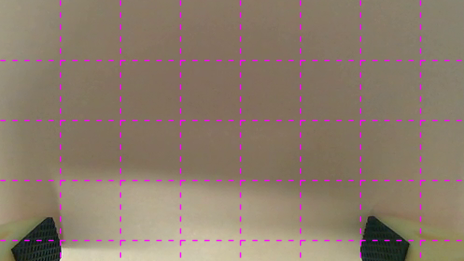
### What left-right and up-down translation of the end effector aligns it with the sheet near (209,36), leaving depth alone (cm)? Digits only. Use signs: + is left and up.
[0, 5]

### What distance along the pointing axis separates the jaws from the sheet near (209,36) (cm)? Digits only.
1

